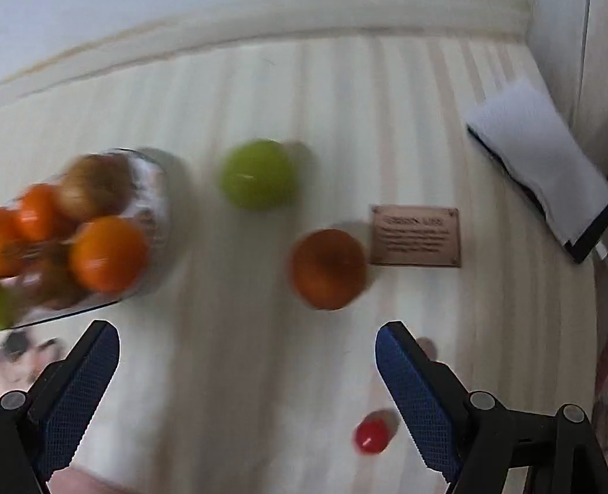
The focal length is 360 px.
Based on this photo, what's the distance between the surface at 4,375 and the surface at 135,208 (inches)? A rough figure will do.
10
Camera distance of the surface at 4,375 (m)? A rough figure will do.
0.29
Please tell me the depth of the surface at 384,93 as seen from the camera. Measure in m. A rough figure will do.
0.32
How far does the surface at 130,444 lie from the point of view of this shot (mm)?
258
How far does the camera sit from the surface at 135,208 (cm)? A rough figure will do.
31
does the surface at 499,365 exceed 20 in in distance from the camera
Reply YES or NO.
NO
